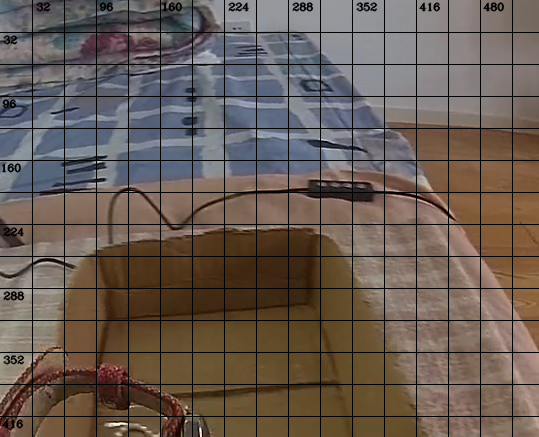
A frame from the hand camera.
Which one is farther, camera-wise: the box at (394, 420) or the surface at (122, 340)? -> Of the two, the box at (394, 420) and the surface at (122, 340), the farther is the surface at (122, 340).
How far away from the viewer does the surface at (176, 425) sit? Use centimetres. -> Seen from the camera, the surface at (176, 425) lies at a depth of 10.4 centimeters.
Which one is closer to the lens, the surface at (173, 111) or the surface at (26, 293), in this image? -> Weighing the surface at (173, 111) against the surface at (26, 293) for camera distance, the nearer is the surface at (26, 293).
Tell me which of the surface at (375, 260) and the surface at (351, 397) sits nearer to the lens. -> Between the surface at (375, 260) and the surface at (351, 397), the one more in the foreground is the surface at (351, 397).
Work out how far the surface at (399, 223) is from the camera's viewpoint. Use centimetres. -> The estimated depth of the surface at (399, 223) from the camera is 48.0 centimeters.
